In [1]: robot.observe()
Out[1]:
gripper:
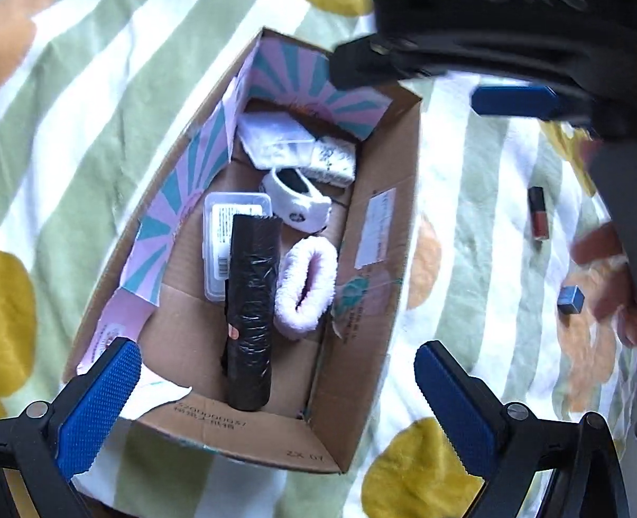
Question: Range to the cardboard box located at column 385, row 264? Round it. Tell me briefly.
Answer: Around 23 centimetres.

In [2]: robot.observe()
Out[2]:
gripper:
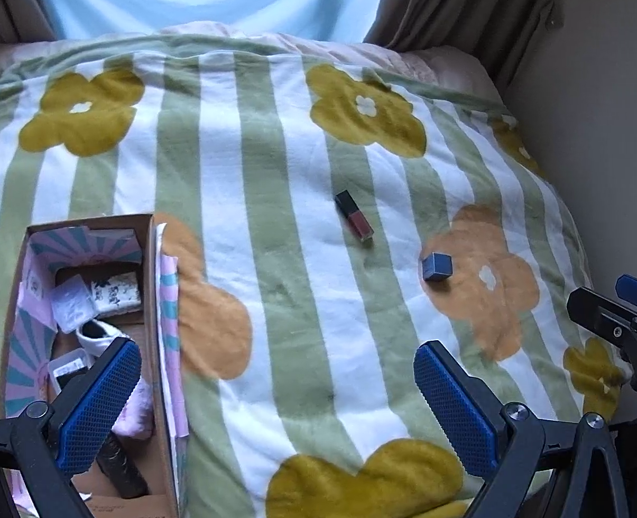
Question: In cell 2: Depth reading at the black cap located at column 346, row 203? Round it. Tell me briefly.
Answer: 50 centimetres, roughly.

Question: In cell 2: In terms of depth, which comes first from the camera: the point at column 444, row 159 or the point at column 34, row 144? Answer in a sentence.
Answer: I'd say the point at column 34, row 144.

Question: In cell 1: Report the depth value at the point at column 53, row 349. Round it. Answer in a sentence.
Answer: It's about 20 centimetres away.

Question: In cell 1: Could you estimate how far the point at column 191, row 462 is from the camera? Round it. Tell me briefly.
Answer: Looks like 22 centimetres.

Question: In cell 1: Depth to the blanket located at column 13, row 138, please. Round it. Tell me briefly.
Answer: Close to 21 centimetres.

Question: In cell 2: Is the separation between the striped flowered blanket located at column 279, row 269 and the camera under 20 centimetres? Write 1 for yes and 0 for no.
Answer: 0

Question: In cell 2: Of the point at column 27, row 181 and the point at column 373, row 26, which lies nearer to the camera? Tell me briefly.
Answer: The point at column 27, row 181.

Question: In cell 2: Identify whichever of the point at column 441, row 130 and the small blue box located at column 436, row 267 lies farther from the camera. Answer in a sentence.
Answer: The point at column 441, row 130 is the farther one.

